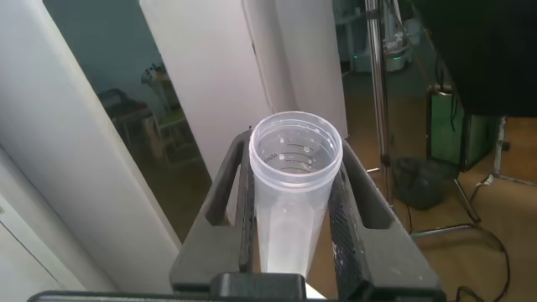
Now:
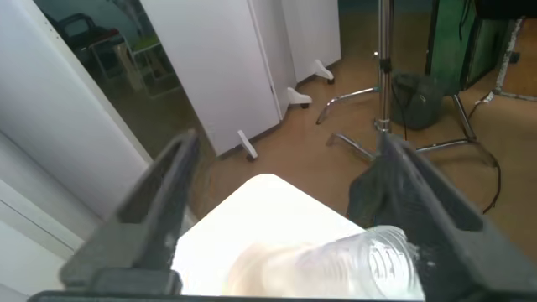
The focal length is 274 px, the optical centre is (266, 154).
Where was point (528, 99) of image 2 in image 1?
[526, 183]
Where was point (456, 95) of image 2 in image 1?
[456, 179]
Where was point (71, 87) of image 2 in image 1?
[120, 175]
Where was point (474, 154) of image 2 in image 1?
[480, 237]
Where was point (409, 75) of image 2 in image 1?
[411, 158]
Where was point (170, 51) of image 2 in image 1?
[198, 136]
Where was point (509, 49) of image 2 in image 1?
[500, 139]
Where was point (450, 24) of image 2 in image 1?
[444, 115]
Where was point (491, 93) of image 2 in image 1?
[490, 176]
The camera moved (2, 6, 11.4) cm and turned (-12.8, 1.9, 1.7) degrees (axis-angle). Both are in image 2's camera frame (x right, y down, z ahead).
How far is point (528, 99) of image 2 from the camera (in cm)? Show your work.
In image 1: (526, 183)
Lens distortion: small
Without the rotation = (526, 183) rotated by (12.8, -1.9, -1.7) degrees = (510, 114)
Parallax in x = 510 - 528 = -18 px
Pixels from centre = 510 - 266 = 244 px
Depth = (focal length · move right - pixels from centre · move ahead) / parallax = (274 · 2 - 244 · 11.4) / (-18) = (548 - 2781.6) / (-18) = -2233.6 / (-18) = 124.1 cm
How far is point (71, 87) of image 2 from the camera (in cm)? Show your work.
In image 1: (120, 175)
Lens distortion: small
Without the rotation = (120, 175) rotated by (12.8, -1.9, -1.7) degrees = (107, 118)
Parallax in x = 107 - 71 = 36 px
Pixels from centre = 107 - 266 = -159 px
Depth = (focal length · move right - pixels from centre · move ahead) / parallax = (274 · 2 - (-159) · 11.4) / 36 = (548 - (-1812.6)) / 36 = 2360.6 / 36 = 65.6 cm
